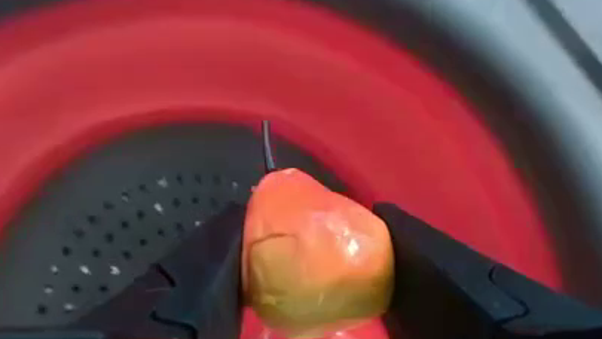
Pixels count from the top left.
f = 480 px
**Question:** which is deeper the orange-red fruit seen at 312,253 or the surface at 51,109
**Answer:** the surface at 51,109

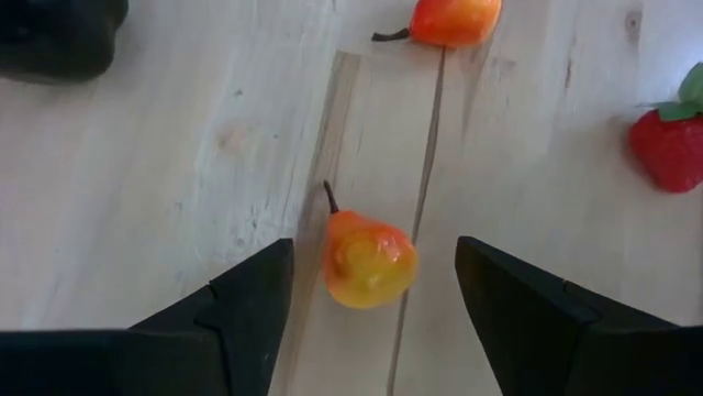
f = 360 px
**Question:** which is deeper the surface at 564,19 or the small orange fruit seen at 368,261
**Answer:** the surface at 564,19

